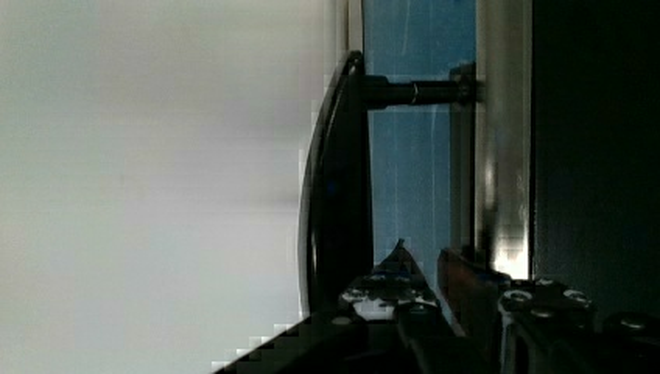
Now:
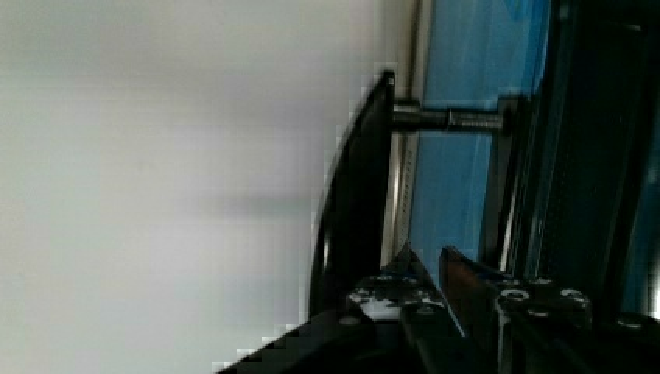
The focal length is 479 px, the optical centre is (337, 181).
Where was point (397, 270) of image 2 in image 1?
on the gripper
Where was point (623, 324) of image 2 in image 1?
on the gripper
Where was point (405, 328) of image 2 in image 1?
on the gripper
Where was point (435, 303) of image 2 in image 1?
on the gripper
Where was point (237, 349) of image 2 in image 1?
hidden
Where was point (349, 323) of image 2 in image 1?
on the gripper
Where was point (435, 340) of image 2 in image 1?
on the gripper
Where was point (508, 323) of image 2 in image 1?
on the gripper
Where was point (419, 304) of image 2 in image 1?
on the gripper
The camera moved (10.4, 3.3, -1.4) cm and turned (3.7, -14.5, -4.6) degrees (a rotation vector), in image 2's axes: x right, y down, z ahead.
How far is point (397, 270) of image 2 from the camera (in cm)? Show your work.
In image 1: it moves with the camera, so can't triangulate
Estimated depth: about 14.7 cm
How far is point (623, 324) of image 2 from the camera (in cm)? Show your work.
In image 1: it moves with the camera, so can't triangulate
Estimated depth: about 10.6 cm
